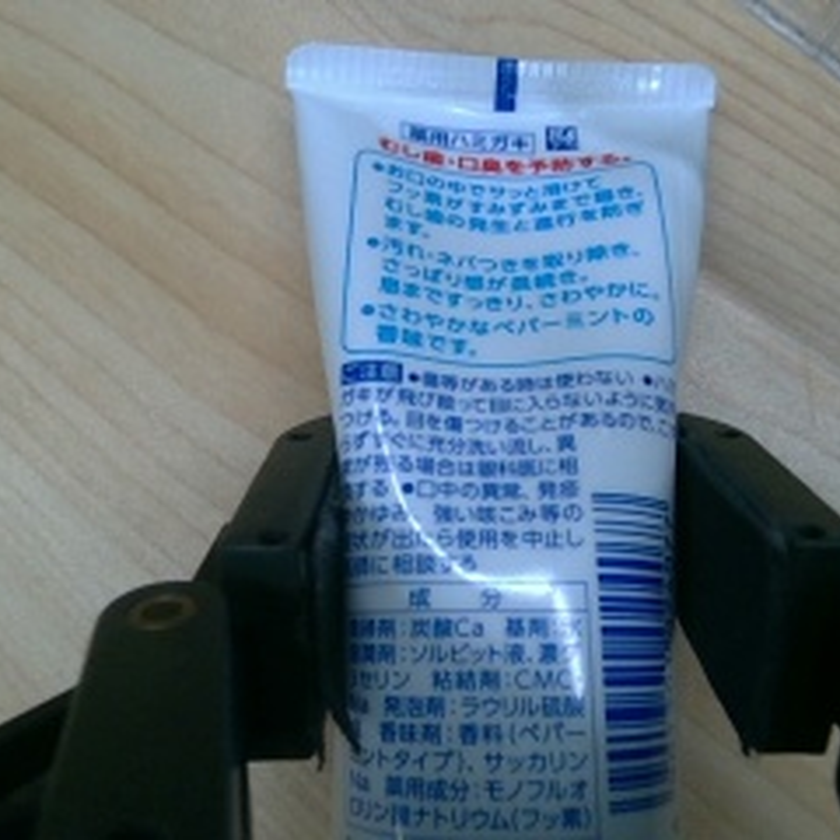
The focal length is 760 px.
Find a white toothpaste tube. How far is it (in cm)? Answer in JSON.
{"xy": [505, 169], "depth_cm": 8.8}
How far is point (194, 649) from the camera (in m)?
0.06
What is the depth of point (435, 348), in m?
0.08
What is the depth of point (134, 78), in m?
0.12
